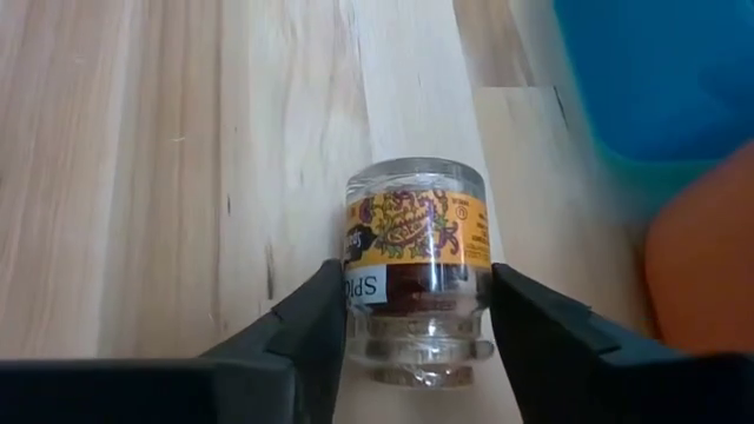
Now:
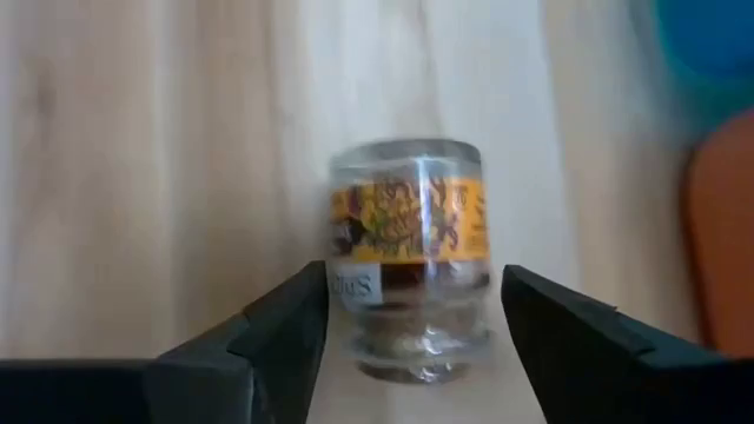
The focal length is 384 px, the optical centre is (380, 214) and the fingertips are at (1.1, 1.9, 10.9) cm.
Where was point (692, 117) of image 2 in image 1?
[629, 197]
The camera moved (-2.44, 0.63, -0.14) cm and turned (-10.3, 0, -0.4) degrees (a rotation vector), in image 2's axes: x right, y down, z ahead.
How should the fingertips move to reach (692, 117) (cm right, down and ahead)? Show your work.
Match in image 1: (629, 197)
Lens distortion: small
Corrected for the turn = (629, 197) rotated by (10.3, 0, 0.4) degrees = (635, 128)
Parallax in x = 635 - 692 = -57 px
Pixels from centre = 635 - 380 = 255 px
Depth = (focal length * move right - pixels from centre * move ahead) / parallax = (384 * (-2.44) - 255 * (-0.14)) / (-57) = (-936.96 - (-35.7)) / (-57) = -901.26 / (-57) = 15.8 cm
Right of the camera ~ 13.0 cm
Down from the camera ~ -4.1 cm
Offset = (right, down, depth) - fingertips = (13.0, -4.1, 15.8) - (1.1, 1.9, 10.9) = (11.9, -6.0, 4.9) cm
Is that point where the fingertips would close? no
